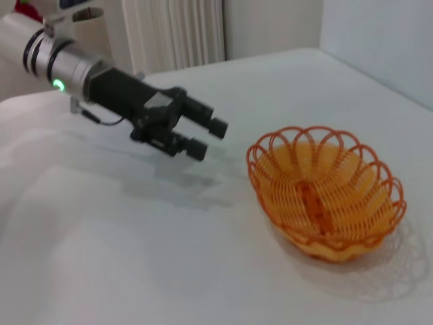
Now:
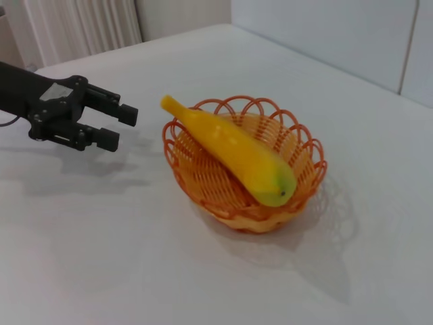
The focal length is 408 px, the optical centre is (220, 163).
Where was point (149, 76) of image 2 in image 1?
[236, 97]
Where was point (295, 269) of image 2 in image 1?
[364, 301]
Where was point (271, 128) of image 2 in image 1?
[349, 161]
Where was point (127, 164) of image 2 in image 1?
[211, 178]
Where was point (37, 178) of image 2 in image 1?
[133, 180]
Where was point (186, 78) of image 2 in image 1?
[270, 102]
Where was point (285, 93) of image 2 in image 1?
[367, 127]
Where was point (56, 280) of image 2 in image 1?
[146, 273]
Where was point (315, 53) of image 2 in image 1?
[402, 90]
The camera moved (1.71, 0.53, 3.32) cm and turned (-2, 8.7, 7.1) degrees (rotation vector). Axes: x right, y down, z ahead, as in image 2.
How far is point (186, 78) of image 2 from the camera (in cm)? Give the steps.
Same point in image 1: (270, 102)
Lens distortion: small
Without the rotation = (270, 102) rotated by (2, -8.7, -7.1) degrees = (199, 86)
Parallax in x = 199 − 186 = 13 px
Pixels from centre = 199 − 220 = -21 px
Depth = (focal length × move right − pixels from centre × move ahead) ÷ parallax = (408 × 1.71 − (-21) × 3.32) ÷ 13 = (697.68 − (-69.72)) ÷ 13 = 767.4 ÷ 13 = 59.0 cm
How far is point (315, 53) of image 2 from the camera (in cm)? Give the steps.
Same point in image 1: (402, 90)
Lens distortion: small
Without the rotation = (402, 90) rotated by (2, -8.7, -7.1) degrees = (323, 62)
Parallax in y = 62 − 53 = 9 px, too small to triangulate
Depth ≈ 60.6 cm
